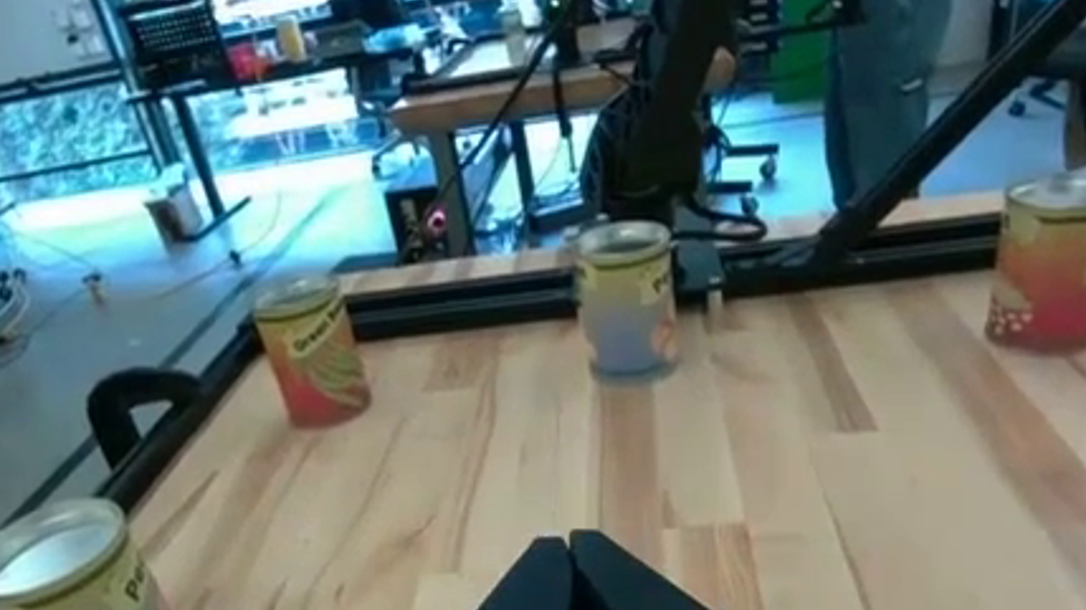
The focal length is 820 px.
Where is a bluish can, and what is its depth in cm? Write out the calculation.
Pixel: (621, 249)
Endpoints: (621, 224), (630, 380)
Span in pixels = sqrt((630 - 621)^2 + (380 - 224)^2) = 156 px
True span ≈ 11.0 cm
Depth = focal length * true span / span in pixels = 820 * 11.0 / 156 = 57.8 cm
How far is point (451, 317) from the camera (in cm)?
72.2
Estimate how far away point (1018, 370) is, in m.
0.511
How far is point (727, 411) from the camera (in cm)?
53.3
